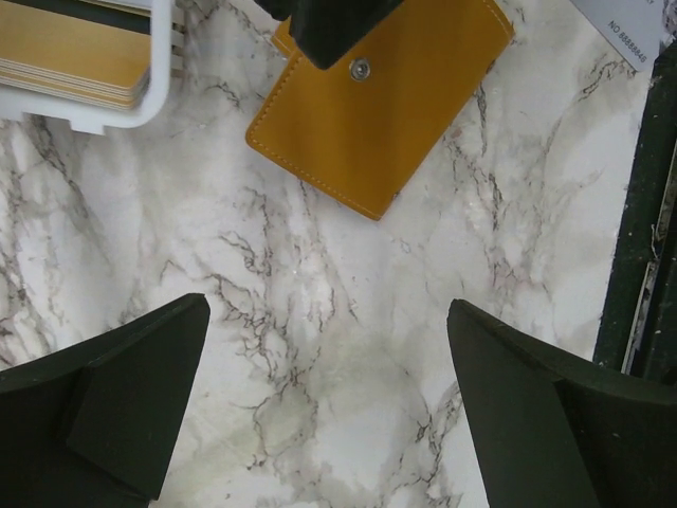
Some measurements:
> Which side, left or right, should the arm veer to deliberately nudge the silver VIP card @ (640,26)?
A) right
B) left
A) right
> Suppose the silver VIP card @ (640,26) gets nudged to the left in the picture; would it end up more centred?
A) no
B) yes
B) yes
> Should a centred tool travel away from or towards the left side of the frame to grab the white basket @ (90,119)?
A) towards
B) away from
A) towards
